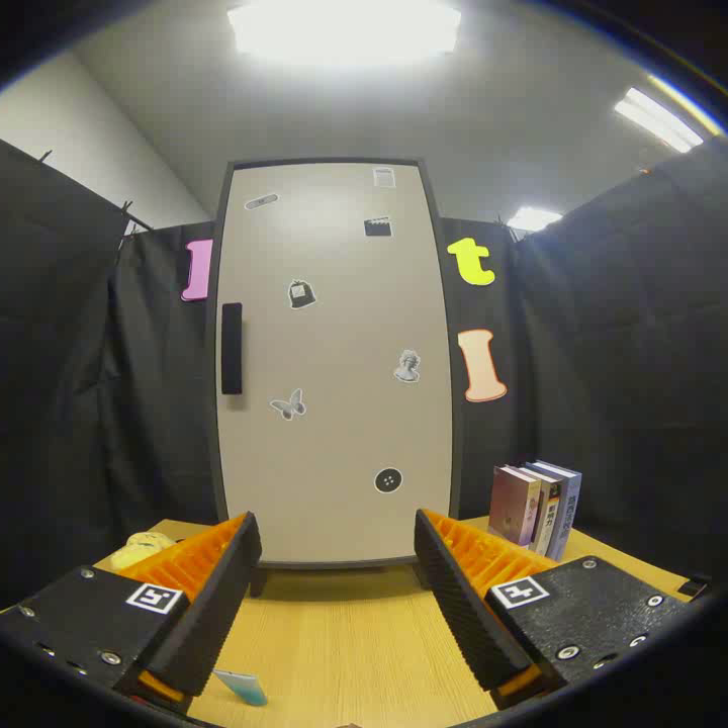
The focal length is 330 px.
Could a parallel gripper set to 80 cm close around the tall pale cabinet?
Answer:
Yes
how far away is the black vertical handle from the camera in this shot
Answer:
44.7 cm
The tall pale cabinet — depth?
Answer:
46.1 cm
